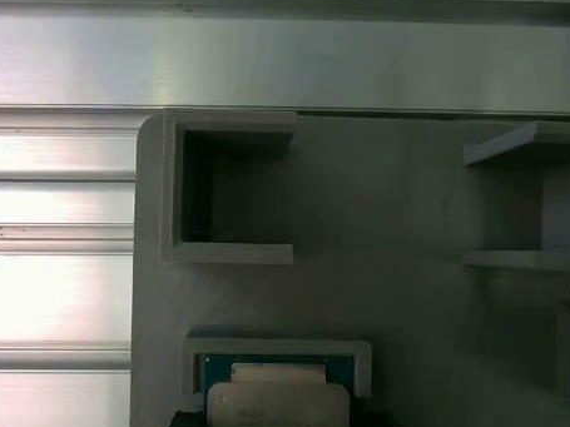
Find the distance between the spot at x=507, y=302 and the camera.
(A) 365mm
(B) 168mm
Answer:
B
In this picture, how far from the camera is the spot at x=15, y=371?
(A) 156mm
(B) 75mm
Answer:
A
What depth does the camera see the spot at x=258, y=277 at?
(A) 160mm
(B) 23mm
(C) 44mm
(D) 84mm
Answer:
A
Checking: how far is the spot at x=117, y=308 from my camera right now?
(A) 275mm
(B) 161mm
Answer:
B
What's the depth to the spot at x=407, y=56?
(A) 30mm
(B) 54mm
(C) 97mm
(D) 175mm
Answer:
D
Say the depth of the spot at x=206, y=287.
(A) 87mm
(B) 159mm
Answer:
B
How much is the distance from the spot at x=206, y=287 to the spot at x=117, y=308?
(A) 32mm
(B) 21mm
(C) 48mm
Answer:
A
